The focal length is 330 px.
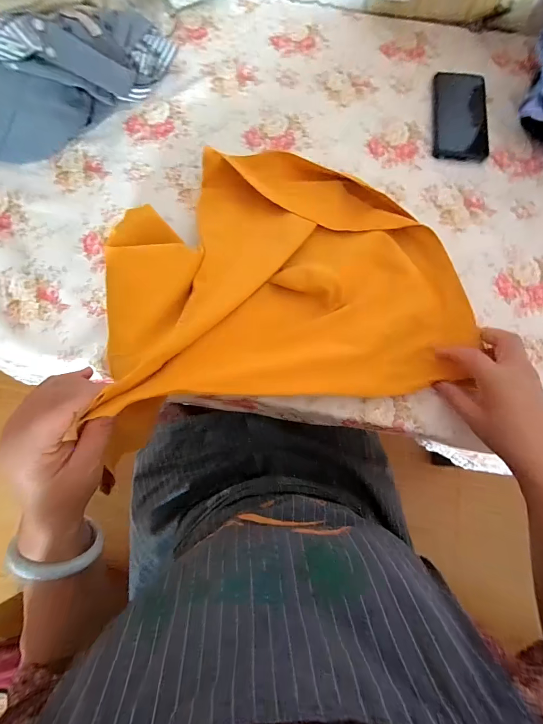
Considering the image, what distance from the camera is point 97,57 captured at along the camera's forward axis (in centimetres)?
45.4

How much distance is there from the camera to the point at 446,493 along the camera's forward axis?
104.2 centimetres

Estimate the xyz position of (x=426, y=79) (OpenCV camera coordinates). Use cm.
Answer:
(24.3, -44.4, 51.9)

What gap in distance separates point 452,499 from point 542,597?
2.550 ft

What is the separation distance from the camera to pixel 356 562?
0.26 m

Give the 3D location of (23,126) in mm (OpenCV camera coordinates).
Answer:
(-341, -324, 455)

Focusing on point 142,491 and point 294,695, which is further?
point 142,491

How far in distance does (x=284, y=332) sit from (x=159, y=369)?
0.500 feet

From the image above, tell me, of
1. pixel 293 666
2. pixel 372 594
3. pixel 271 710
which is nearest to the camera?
pixel 271 710

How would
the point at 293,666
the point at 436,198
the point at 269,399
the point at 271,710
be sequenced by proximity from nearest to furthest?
the point at 271,710
the point at 293,666
the point at 269,399
the point at 436,198

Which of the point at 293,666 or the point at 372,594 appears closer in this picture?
the point at 293,666

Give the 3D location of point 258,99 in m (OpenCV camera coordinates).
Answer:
(-0.020, -0.402, 0.508)

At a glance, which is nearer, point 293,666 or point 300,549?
point 293,666

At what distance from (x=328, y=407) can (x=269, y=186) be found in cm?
29.6

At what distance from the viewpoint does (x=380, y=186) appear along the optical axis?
1.543 feet

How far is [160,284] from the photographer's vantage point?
1.184 ft

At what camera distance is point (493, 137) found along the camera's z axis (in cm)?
49.6

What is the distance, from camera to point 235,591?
0.818 ft

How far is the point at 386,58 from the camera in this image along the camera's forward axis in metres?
0.53

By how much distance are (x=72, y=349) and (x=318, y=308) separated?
0.31 m

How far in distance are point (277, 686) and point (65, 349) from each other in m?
0.40

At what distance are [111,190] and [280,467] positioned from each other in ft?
1.66

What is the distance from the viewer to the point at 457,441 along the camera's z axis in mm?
382
